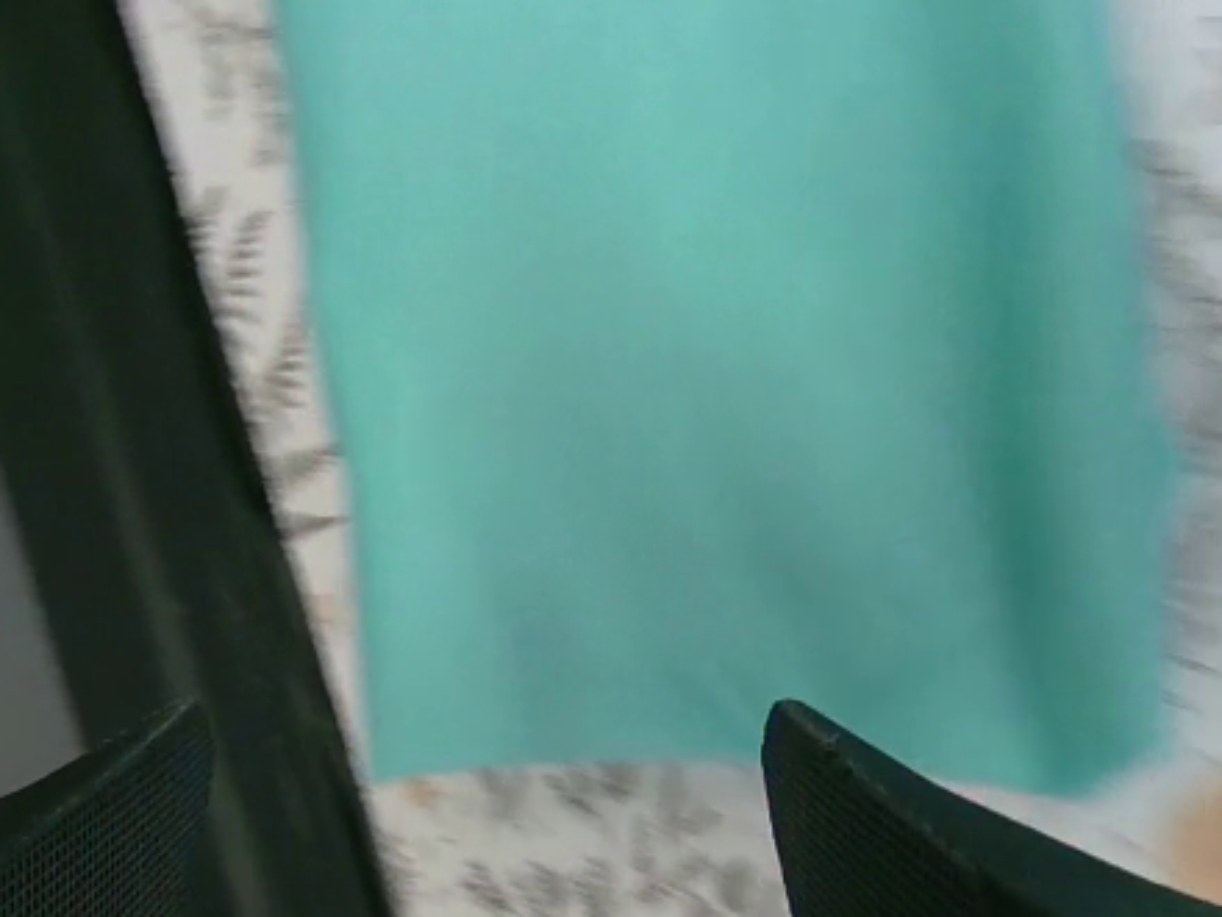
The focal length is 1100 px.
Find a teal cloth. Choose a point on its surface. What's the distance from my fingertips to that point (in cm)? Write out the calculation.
Where the fingertips would meet: at (485, 725), depth ≈ 14.9 cm
Teal cloth: at (726, 265), depth ≈ 24.1 cm
Ahead = object depth − fingertip depth = 24.1 − 14.9 = 9.2 cm
Right of the fingertips ≈ 5.2 cm
Down from the fingertips ≈ -9.0 cm
Total distance = √(ahead² + right² + down²) = √(9.2² + 5.2² + (-9.0)²) = 13.9 cm
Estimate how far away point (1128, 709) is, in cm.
21.5
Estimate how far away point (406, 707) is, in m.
0.284
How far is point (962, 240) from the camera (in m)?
0.225
